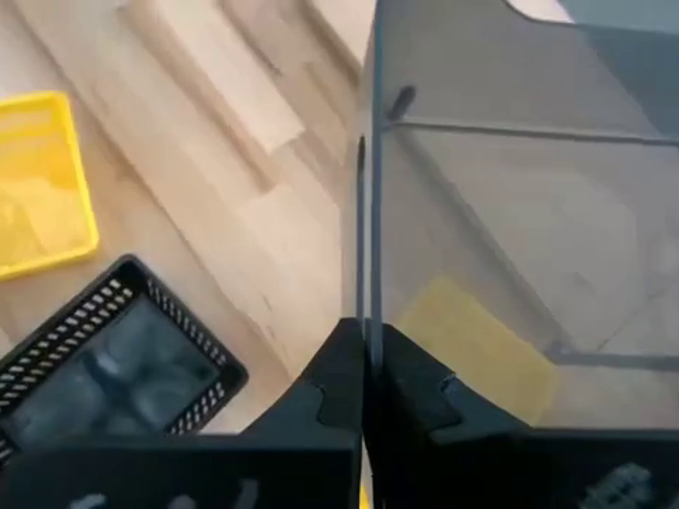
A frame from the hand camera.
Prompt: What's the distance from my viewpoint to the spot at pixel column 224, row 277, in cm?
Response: About 34.5 cm from the camera.

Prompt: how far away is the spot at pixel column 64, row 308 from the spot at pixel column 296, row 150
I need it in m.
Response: Around 0.208 m.

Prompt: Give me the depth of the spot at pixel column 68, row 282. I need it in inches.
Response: It's about 12.7 in away.

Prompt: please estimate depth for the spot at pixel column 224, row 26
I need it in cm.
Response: 39.0 cm, roughly.

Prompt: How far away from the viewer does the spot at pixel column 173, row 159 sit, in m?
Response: 0.357 m, roughly.

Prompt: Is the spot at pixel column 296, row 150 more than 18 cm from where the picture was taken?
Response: yes

